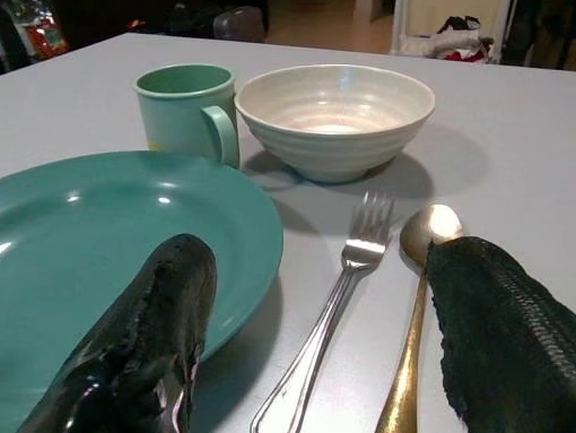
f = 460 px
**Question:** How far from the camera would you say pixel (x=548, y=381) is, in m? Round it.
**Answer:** Around 0.06 m.

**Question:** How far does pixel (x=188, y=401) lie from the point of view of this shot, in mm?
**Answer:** Somewhere near 74 mm.

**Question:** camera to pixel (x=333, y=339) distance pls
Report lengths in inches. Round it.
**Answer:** I'd say 9 in.

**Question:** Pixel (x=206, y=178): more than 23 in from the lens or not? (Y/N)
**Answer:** N

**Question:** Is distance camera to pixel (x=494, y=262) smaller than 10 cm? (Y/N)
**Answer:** Y

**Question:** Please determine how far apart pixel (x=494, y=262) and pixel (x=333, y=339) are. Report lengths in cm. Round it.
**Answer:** Just about 16 cm.

